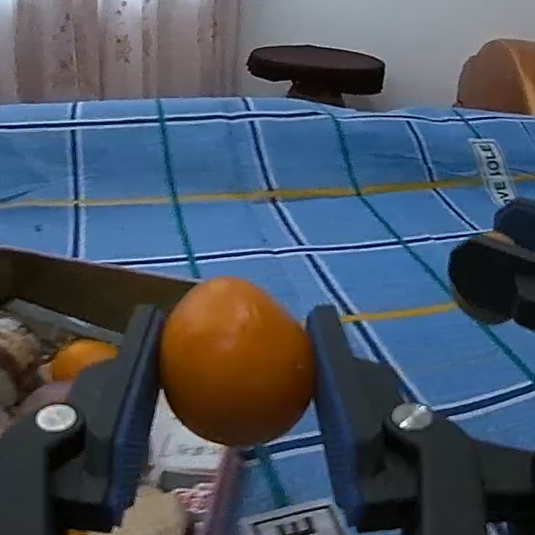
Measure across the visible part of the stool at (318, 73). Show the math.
Real size ≈ 58.5 cm
Edge pixels: (247, 62), (382, 84)
Apparent size = √((382 - 247)² + (84 - 62)²) = 137 px
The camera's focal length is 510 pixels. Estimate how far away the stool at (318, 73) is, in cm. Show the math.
Depth = focal length × real size / apparent size = 510 × 58.5 / 137 = 217.8 cm
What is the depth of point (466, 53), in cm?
230.0
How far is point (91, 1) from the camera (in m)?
1.462
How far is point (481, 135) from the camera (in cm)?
47.3
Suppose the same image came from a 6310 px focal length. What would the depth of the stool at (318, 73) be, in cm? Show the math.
Depth = focal length × real size / apparent size = 6310 × 58.5 / 137 = 2694.4 cm
